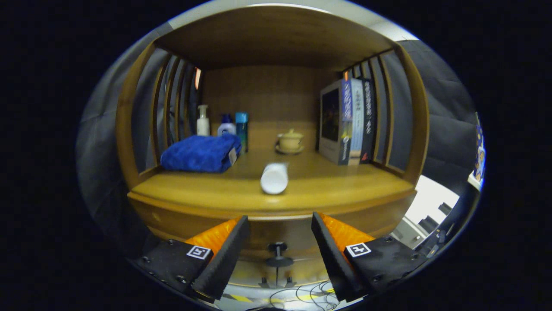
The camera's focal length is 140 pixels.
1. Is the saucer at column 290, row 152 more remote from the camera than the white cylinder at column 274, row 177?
yes
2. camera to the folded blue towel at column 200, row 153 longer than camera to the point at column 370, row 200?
yes
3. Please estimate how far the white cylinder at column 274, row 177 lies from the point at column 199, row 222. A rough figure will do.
roughly 12 cm
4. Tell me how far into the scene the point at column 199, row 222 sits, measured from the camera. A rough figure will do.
Roughly 14 cm from the viewpoint.
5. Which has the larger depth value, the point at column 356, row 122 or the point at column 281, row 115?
The point at column 281, row 115 is deeper.
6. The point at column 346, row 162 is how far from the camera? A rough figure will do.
34 cm or so.
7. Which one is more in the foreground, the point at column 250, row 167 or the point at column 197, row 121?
The point at column 250, row 167 is in front.
